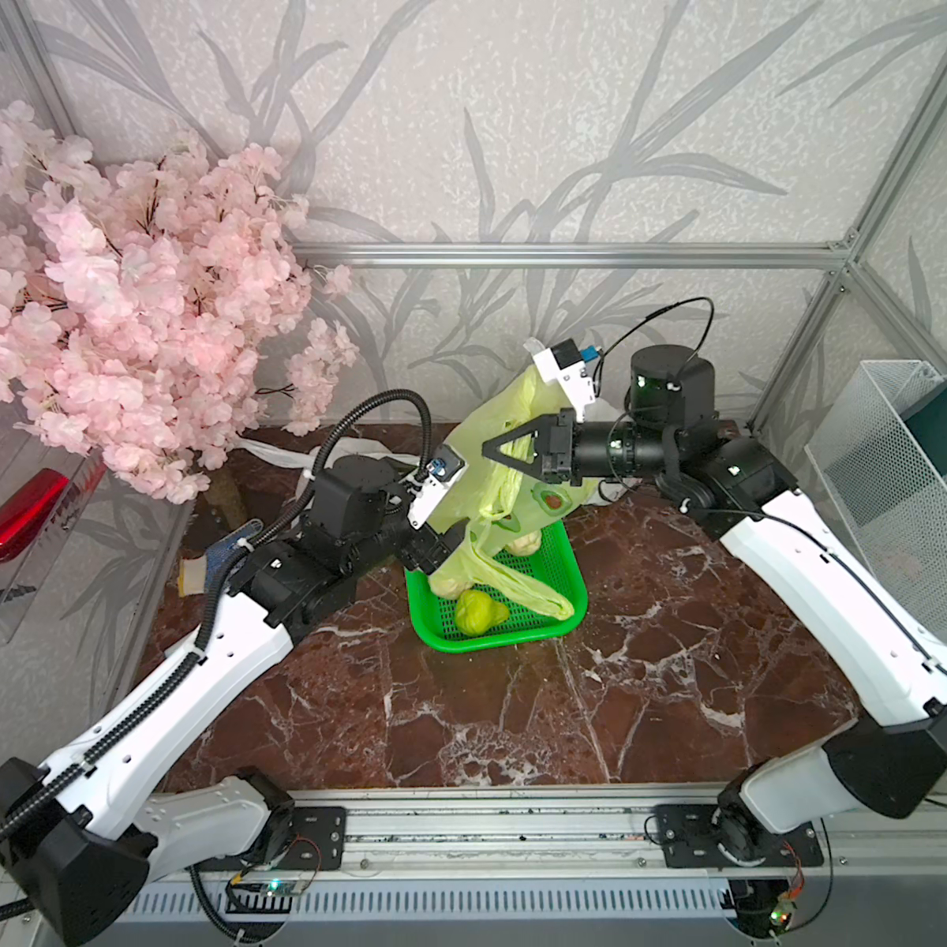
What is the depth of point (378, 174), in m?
0.89
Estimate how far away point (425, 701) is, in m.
0.87
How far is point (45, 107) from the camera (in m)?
0.78
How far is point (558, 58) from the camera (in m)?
0.78
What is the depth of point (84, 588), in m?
0.89
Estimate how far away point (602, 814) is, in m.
0.78
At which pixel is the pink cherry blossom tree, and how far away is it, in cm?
(122, 308), 54.7 cm
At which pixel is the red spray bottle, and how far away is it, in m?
(16, 518), 0.640 m
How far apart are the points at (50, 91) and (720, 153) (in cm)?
93.7
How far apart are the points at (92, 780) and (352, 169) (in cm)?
83.0
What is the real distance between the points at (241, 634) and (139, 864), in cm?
17.5
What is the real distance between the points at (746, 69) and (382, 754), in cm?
106.9
